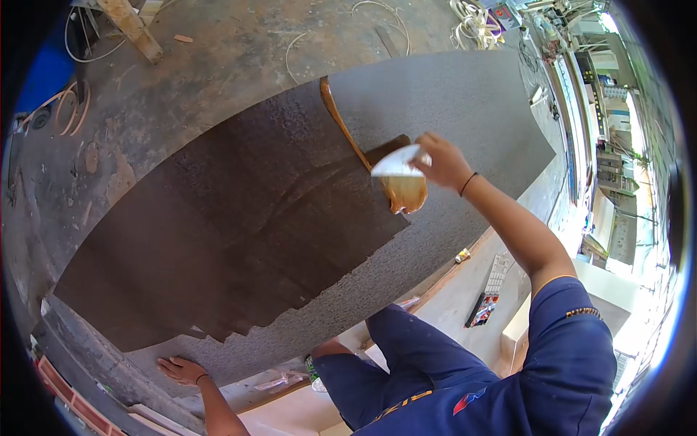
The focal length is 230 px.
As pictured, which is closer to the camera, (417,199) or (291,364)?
(417,199)

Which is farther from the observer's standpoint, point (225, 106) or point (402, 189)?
point (225, 106)

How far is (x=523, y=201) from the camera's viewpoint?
5.136 ft

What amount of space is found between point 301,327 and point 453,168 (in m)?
0.46

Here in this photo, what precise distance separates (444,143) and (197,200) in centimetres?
43.8

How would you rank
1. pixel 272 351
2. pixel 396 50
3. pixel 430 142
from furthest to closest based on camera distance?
1. pixel 396 50
2. pixel 272 351
3. pixel 430 142

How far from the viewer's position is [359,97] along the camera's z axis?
1.255 feet

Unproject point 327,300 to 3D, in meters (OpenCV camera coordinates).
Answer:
(-0.033, 0.190, 0.478)

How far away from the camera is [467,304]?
1.38 metres

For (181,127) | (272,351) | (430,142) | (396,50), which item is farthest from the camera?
(396,50)

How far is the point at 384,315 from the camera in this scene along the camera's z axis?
0.57 metres

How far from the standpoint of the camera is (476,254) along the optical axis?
1.32 meters

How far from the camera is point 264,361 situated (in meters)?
0.45

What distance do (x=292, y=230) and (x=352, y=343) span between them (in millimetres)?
1082

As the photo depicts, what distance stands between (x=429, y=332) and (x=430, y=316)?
3.187 ft

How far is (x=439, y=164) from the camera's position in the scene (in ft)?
1.18

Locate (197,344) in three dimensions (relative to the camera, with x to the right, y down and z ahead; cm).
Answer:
(-35.6, 31.5, 39.5)

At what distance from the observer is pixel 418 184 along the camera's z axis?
50.1 centimetres

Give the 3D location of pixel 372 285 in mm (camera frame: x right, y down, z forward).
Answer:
(70, 162, 500)

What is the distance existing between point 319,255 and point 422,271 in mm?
261

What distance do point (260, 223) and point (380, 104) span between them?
1.082ft

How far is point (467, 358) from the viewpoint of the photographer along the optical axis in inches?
14.70
